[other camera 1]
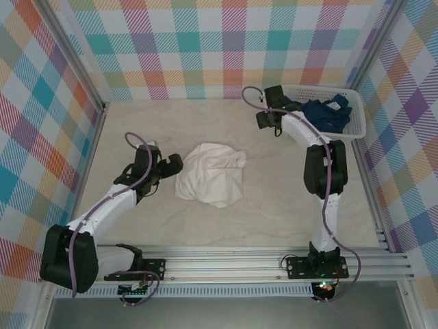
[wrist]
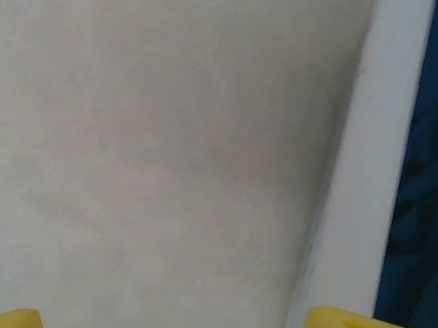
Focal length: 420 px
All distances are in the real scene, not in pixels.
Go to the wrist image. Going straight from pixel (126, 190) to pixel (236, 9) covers 4.7 inches.
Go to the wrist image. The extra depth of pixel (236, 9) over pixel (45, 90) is 1.6 inches.
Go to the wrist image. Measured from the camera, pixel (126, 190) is 7.9 inches away.
